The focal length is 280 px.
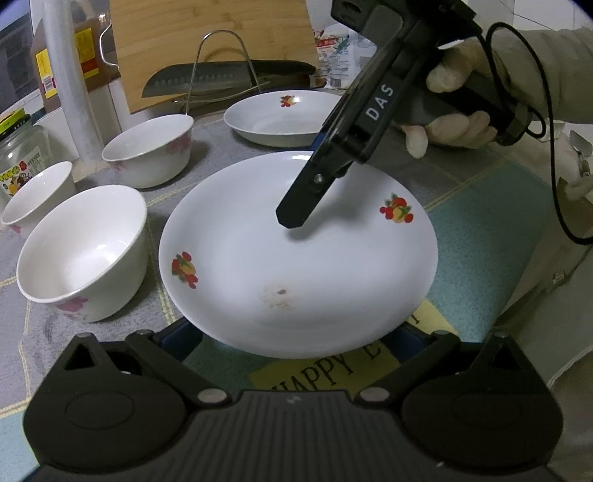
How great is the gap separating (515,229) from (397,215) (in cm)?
15.3

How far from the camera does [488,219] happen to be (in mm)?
219

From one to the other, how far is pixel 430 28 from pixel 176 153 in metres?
0.243

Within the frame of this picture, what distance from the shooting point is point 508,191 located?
254 mm

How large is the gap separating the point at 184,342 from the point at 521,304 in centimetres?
22.6

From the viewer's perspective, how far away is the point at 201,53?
1.103ft

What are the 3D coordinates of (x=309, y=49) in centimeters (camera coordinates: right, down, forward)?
(2.8, -37.1, 42.1)

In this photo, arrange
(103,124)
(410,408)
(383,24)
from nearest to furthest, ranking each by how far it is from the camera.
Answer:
(410,408)
(383,24)
(103,124)

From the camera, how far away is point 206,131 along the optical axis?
360mm

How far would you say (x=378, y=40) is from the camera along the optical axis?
168 mm

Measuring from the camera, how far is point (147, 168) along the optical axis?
0.234 metres

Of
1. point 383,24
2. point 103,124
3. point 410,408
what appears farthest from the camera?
point 103,124

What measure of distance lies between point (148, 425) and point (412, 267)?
0.147 metres

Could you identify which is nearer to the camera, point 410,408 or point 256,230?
point 410,408

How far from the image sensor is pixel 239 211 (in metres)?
0.205

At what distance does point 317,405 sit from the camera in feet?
0.185

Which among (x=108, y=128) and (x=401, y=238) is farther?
(x=108, y=128)

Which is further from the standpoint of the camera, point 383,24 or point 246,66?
point 246,66

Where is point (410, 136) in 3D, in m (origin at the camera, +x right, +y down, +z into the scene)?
(0.080, -0.077, 0.168)

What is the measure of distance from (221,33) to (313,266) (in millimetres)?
413

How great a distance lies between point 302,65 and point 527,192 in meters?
0.406

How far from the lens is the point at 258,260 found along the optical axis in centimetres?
18.4

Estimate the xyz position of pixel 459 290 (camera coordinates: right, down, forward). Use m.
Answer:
(0.116, 0.029, 0.168)
